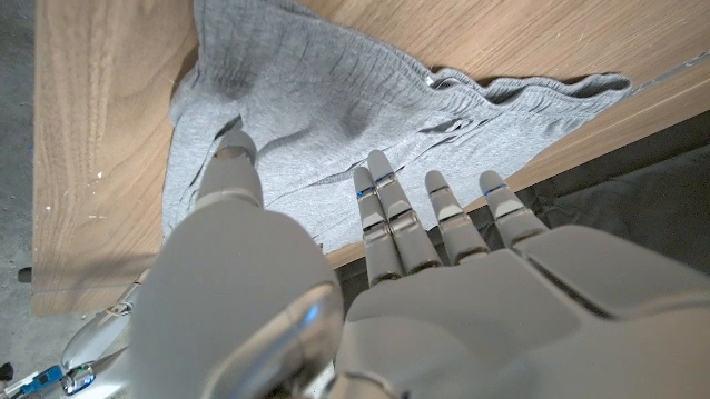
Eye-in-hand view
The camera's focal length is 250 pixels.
Operator: Looking at this photo, is the point at 294,203 farther from the camera than the point at 269,58? Answer yes or no.
Robot: Yes
Operator: Of the point at 117,323 and the point at 425,103, is the latter farther from the camera? Answer yes or no.
Robot: No
Operator: the depth at the point at 622,200? Answer in a sentence.
Robot: Looking through the camera, the point at 622,200 is about 19.0 in away.
Operator: Of the point at 308,37 and the point at 268,143, which lies nearer to the camera? Answer in a sentence.
Robot: From the camera's viewpoint, the closer of the point at 308,37 and the point at 268,143 is the point at 308,37.
